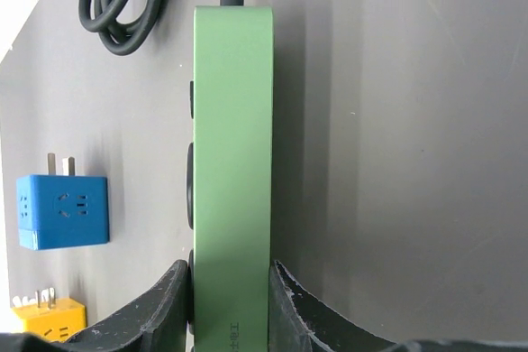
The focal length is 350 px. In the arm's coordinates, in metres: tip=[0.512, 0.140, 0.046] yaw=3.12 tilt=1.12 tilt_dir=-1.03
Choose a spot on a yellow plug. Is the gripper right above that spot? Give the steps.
Yellow plug: at (56, 319)
Spot straight below the gripper: (274, 262)
Offset right in the picture ≈ -0.265 m
Offset up in the picture ≈ -0.080 m
Picture right, in the arm's axes = (cos(yaw), sin(yaw)) = (cos(3.12), sin(3.12)) = (-1.000, 0.022)
Picture up, in the arm's axes = (-sin(yaw), cos(yaw)) = (-0.022, -1.000)
Move = offset right × picture right + offset up × picture up = -0.265 × (-1.000, 0.022) + (-0.080) × (-0.022, -1.000) = (0.267, 0.074) m
New position = tip + move = (0.512, 0.140) + (0.267, 0.074) = (0.779, 0.214) m
Length of the move = √(0.267² + 0.074²) = 0.277 m
Lined up (within 0.02 m)? 0.277 ≥ 0.02, so no
